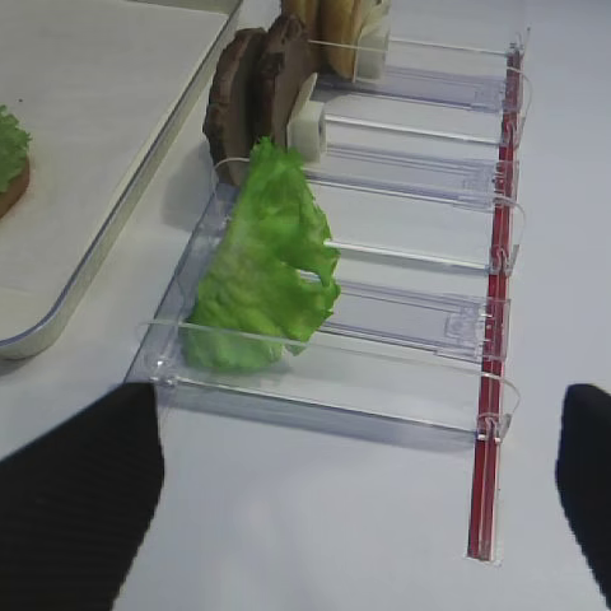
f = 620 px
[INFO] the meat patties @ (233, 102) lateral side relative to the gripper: left
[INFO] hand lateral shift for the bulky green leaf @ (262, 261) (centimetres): left: 4.7
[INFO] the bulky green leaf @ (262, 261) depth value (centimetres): 29.0
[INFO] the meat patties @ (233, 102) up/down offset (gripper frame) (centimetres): up: 4.3
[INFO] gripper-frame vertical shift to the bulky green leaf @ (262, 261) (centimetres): down: 2.2
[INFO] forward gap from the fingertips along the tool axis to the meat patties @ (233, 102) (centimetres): 24.7
